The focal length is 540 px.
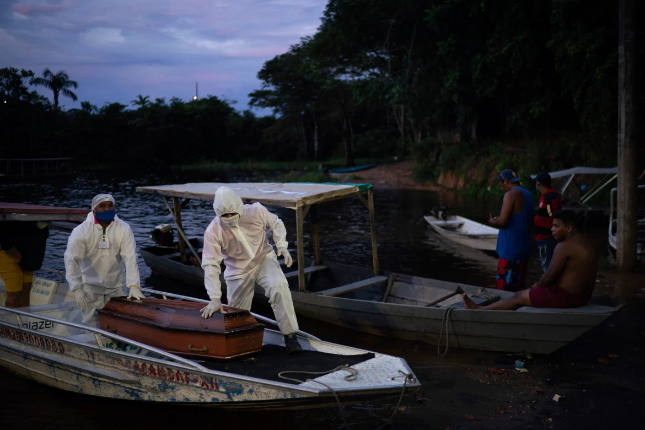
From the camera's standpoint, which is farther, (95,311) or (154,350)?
(95,311)

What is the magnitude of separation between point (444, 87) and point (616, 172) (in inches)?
415

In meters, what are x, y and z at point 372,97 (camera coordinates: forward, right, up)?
(26.56, 2.48, 5.79)

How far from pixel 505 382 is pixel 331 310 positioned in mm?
2866

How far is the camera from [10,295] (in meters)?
7.20

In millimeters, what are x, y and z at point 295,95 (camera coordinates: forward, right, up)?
(42094, -2085, 9308)

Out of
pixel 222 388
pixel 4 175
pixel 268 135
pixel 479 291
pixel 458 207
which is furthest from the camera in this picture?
pixel 268 135

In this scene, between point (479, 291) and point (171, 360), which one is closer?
point (171, 360)

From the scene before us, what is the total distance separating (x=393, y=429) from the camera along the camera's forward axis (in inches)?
204

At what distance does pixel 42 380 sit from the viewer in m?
6.32

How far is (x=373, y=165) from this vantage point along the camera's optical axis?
3647cm

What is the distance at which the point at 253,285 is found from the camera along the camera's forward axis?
6.09m

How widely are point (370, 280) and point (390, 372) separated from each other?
3741 millimetres

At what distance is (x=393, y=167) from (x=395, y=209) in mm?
12950

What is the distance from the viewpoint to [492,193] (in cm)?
2383

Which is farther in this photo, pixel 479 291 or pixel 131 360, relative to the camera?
pixel 479 291

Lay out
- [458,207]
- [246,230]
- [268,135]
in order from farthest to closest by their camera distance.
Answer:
[268,135], [458,207], [246,230]

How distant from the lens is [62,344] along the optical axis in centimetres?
593

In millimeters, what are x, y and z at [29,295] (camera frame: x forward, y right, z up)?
(7738, -4201, -1158)

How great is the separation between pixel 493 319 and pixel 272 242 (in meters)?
10.3

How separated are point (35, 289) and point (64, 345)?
2.90 metres

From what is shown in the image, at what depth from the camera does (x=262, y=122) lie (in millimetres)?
60625

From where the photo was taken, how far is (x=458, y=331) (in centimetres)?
696
